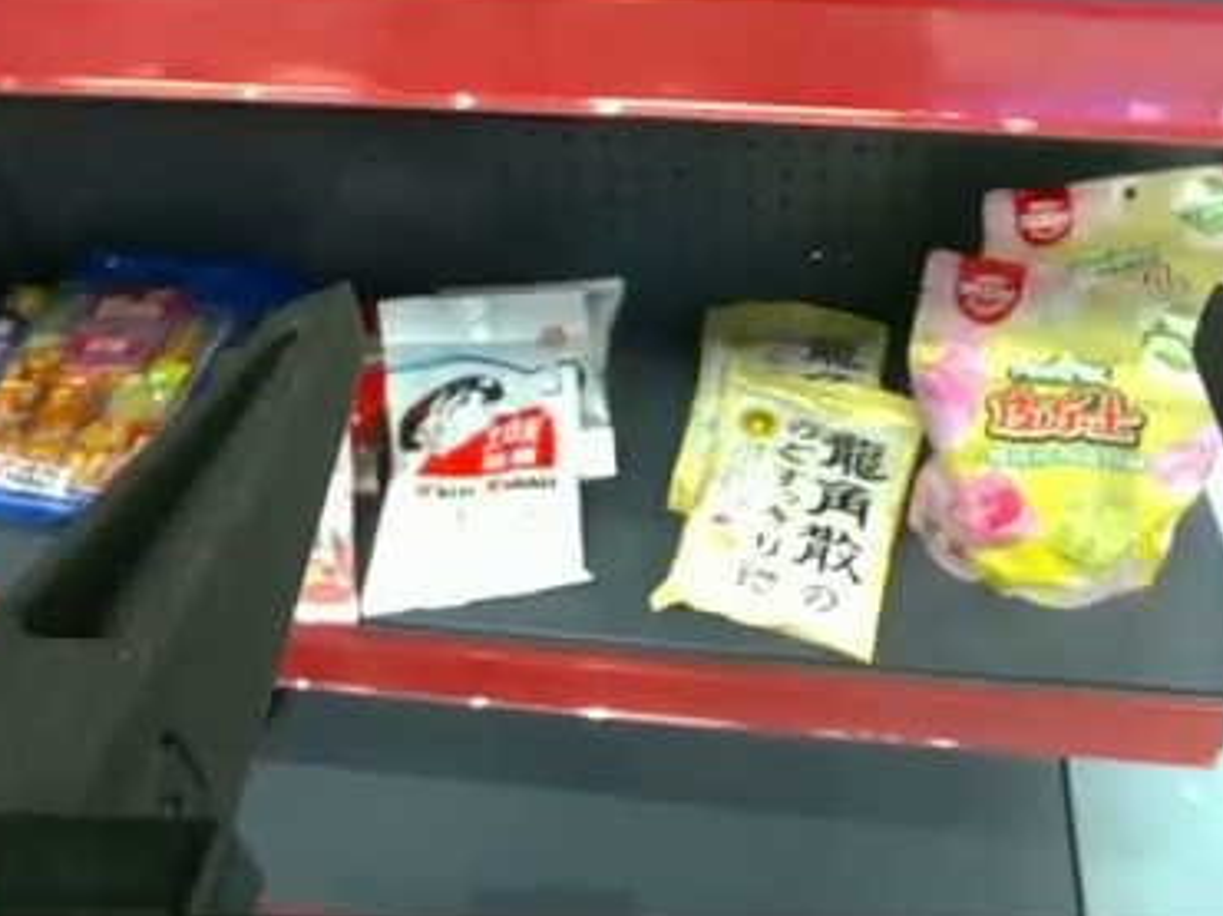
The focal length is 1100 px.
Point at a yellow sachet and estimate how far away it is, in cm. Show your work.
Pixel: (794, 524)
Edge pixels: (708, 484), (894, 531)
Apparent size = √((894 - 708)² + (531 - 484)²) = 192 px
True size ≈ 11.9 cm
Distance = focal length · true size / apparent size = 1100 · 11.9 / 192 = 68.2 cm
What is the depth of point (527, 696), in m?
0.668
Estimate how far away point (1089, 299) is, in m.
0.579
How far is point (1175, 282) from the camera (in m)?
0.625
